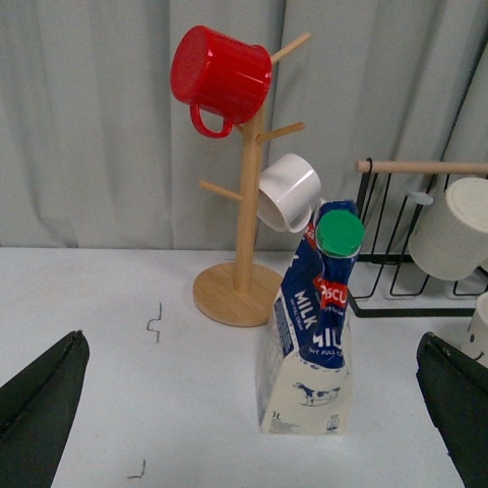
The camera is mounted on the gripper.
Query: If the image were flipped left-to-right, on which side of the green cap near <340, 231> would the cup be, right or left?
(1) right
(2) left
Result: (1) right
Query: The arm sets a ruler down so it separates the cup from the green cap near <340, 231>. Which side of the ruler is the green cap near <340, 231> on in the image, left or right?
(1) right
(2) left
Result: (1) right
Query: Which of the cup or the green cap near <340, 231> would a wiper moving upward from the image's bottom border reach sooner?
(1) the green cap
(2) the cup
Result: (1) the green cap
